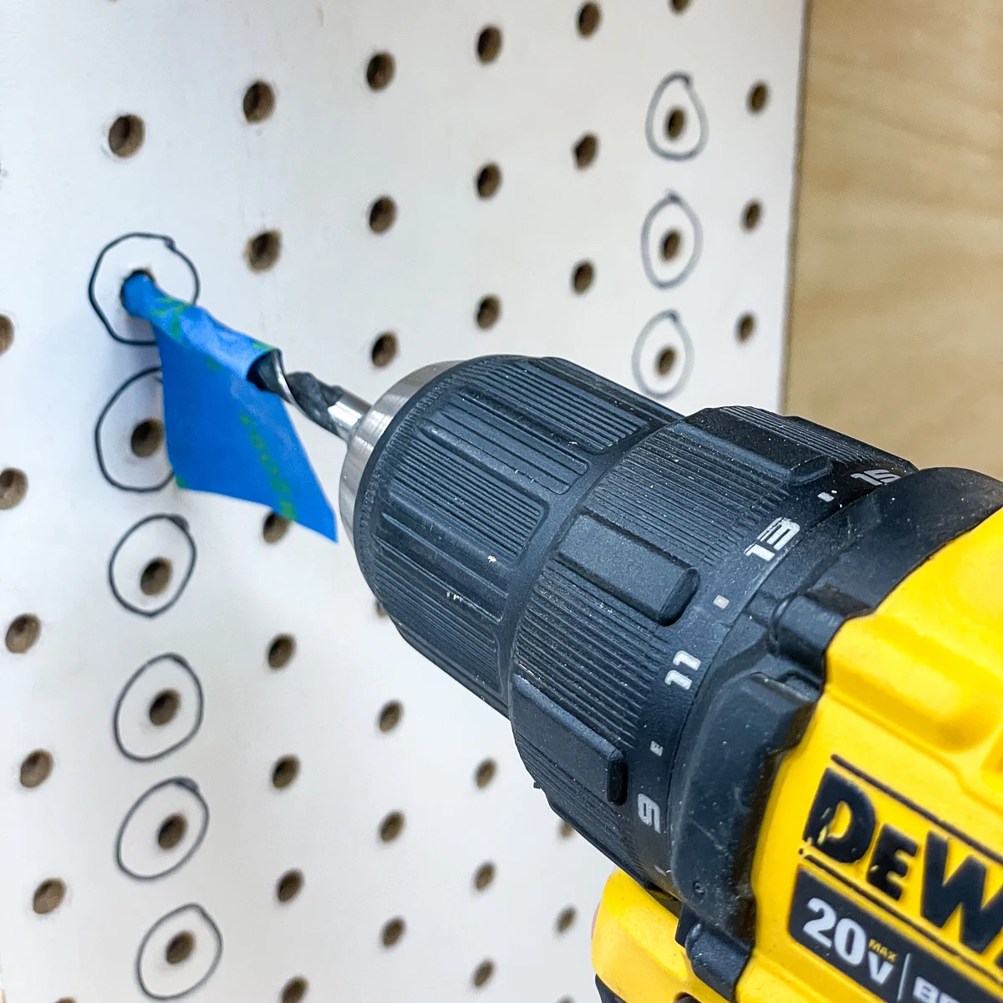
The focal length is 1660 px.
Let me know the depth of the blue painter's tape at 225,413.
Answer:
10.2 inches
